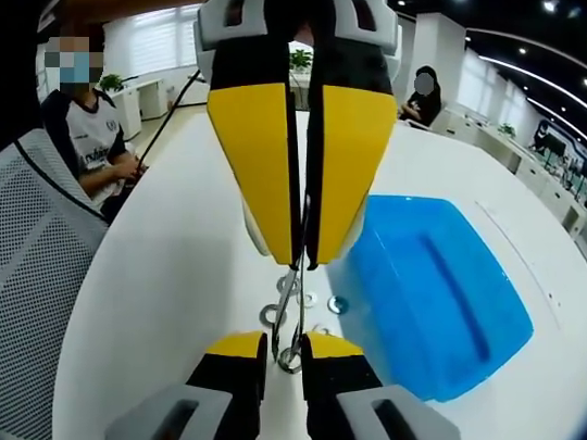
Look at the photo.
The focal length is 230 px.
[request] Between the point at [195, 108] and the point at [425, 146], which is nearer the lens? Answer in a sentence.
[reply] The point at [425, 146] is nearer the lens.
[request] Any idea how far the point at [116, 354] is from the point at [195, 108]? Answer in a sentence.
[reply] My estimate is 4.472m.
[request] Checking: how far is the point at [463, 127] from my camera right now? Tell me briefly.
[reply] 2.259m.
